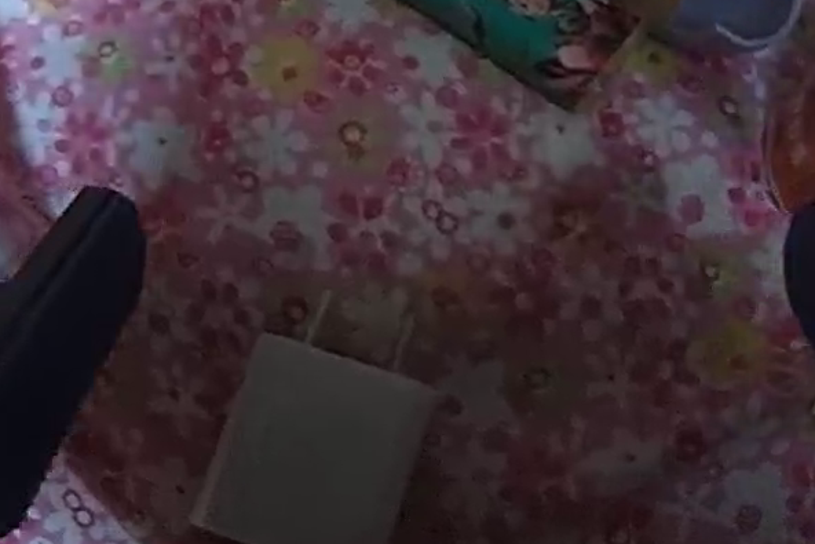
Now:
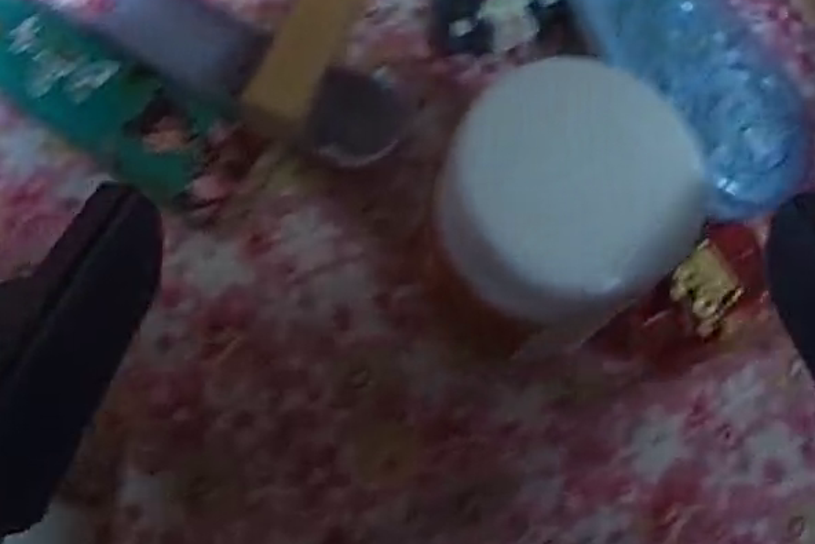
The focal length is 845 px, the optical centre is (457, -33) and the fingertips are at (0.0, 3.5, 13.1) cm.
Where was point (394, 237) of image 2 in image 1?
[747, 133]
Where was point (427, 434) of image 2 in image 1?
[775, 334]
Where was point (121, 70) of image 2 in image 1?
out of view
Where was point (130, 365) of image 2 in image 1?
[465, 243]
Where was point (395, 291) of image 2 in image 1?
[749, 186]
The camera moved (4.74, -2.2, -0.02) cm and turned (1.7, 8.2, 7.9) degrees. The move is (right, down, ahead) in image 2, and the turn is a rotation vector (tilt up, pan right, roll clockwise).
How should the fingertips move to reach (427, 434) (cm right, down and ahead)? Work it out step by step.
In image 1: (775, 334)
Lens distortion: too large to triangulate
Depth by eye ≈ 12.9 cm
Right of the camera ≈ -0.5 cm
Down from the camera ≈ 8.0 cm
Offset = (right, down, depth) − fingertips = (-0.5, 8.0, 12.9) − (0.0, 3.5, 13.1) = (-0.5, 4.5, -0.2) cm
Between the fingers? no
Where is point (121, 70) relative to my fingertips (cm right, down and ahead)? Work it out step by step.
In image 1: out of view, so can't triangulate
Depth by eye ≈ 15.8 cm
Right of the camera ≈ -6.7 cm
Down from the camera ≈ 2.1 cm
Offset = (right, down, depth) − fingertips = (-6.7, 2.1, 15.8) − (0.0, 3.5, 13.1) = (-6.7, -1.4, 2.7) cm
Between the fingers? no
